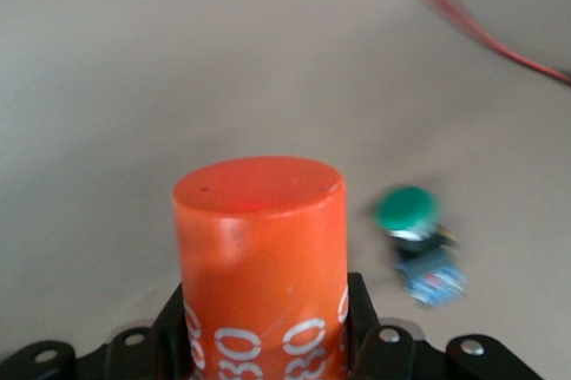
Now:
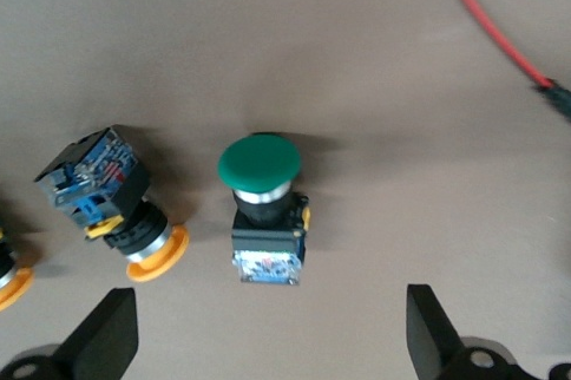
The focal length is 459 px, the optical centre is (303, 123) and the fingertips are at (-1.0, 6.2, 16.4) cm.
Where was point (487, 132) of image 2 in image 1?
[534, 122]
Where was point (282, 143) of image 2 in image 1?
[415, 189]
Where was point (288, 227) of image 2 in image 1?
[436, 245]
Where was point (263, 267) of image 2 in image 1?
[434, 288]
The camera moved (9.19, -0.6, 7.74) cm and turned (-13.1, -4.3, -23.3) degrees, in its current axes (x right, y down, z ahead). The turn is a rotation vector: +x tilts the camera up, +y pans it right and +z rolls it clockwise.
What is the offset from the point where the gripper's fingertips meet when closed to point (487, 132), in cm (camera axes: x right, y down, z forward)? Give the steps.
Match in image 1: (534, 122)
Lens distortion: small
Without the rotation = (534, 122) rotated by (13.1, 4.3, 23.3) degrees = (581, 120)
Parallax in x = 581 − 487 = 94 px
Pixels from centre = 581 − 303 = 278 px
Depth = (focal length × move right − pixels from centre × move ahead) ÷ parallax = (459 × 9.19 − 278 × 7.74) ÷ 94 = (4218.21 − 2151.72) ÷ 94 = 2066.49 ÷ 94 = 22.0 cm
Right of the camera = (x − centre x) × depth ÷ focal length = (487 − 303) × 22.0 ÷ 459 = 8.8 cm
Down from the camera = (y − centre y) × depth ÷ focal length = (132 − 123) × 22.0 ÷ 459 = 0.4 cm
Offset = (right, down, depth) − fingertips = (8.8, 0.4, 22.0) − (-1.0, 6.2, 16.4) = (9.8, -5.8, 5.6) cm
Between the fingers? no
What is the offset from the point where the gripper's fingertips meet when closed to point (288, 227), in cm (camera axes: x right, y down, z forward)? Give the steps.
Match in image 1: (436, 245)
Lens distortion: small
Without the rotation = (436, 245) rotated by (13.1, 4.3, 23.3) degrees = (429, 189)
Parallax in x = 429 − 288 = 141 px
Pixels from centre = 429 − 303 = 126 px
Depth = (focal length × move right − pixels from centre × move ahead) ÷ parallax = (459 × 9.19 − 126 × 7.74) ÷ 141 = (4218.21 − 975.24) ÷ 141 = 3242.97 ÷ 141 = 23.0 cm
Right of the camera = (x − centre x) × depth ÷ focal length = (288 − 303) × 23.0 ÷ 459 = -0.8 cm
Down from the camera = (y − centre y) × depth ÷ focal length = (227 − 123) × 23.0 ÷ 459 = 5.2 cm
Offset = (right, down, depth) − fingertips = (-0.8, 5.2, 23.0) − (-1.0, 6.2, 16.4) = (0.2, -1.0, 6.6) cm
Between the fingers? no
